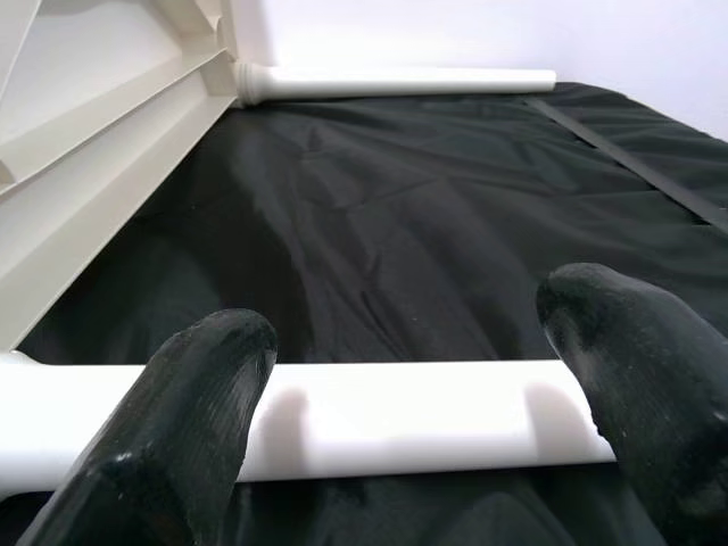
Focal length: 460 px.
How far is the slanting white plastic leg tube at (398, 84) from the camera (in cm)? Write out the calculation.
Actual size ~ 38.3 cm
Opposite edges: (239, 84), (554, 84)
Size in pixels = 554 - 239 = 315 px
Distance from the camera = focal length * actual size / size in pixels = 460 * 38.3 / 315 = 55.9 cm
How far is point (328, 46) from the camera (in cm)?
52.4
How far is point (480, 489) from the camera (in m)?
0.147
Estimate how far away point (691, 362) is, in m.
0.061
